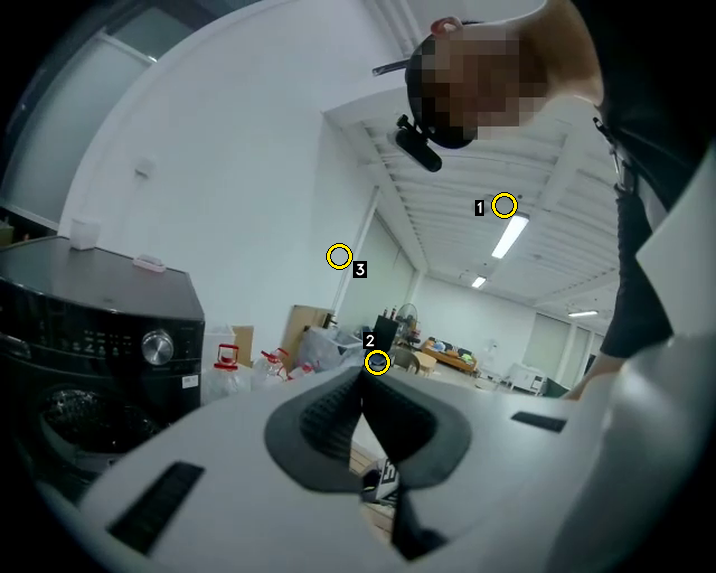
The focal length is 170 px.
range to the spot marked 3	188 cm
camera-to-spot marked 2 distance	236 cm
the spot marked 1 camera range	161 cm
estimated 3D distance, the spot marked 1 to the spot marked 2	273 cm
